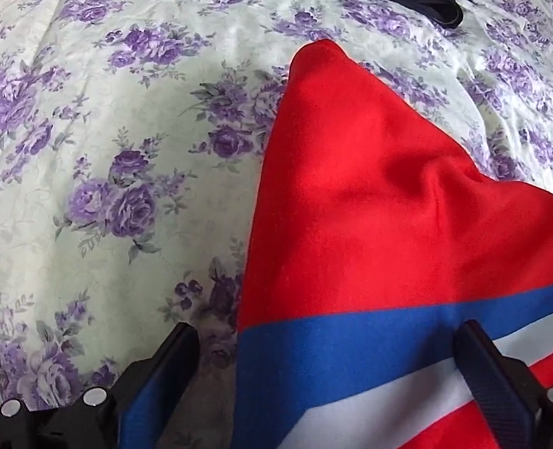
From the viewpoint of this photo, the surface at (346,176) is 11 cm away.
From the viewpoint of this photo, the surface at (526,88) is 25 cm away.
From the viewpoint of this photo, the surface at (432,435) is 9 cm away.
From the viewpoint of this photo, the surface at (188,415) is 10 cm away.
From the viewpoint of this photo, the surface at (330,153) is 11 cm away.
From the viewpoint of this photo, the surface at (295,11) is 21 cm away.
